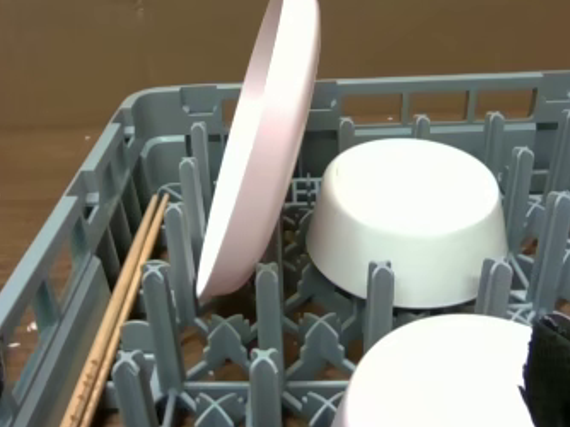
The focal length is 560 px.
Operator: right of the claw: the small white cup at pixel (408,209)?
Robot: Yes
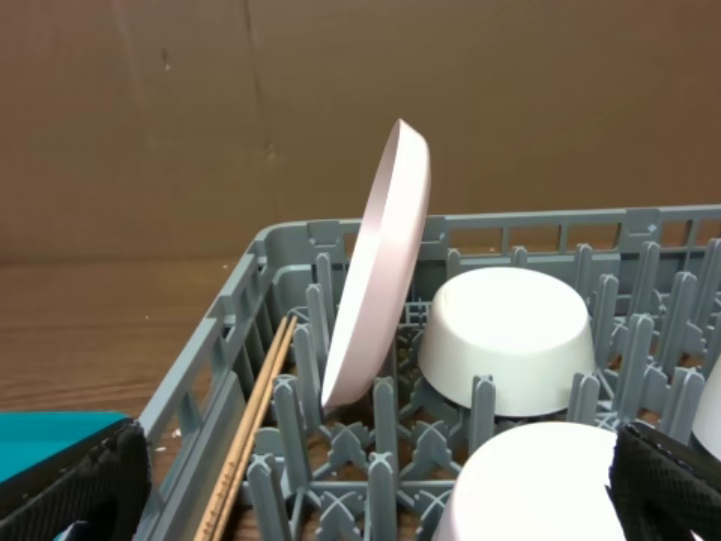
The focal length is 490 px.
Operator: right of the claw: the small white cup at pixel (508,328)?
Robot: Yes
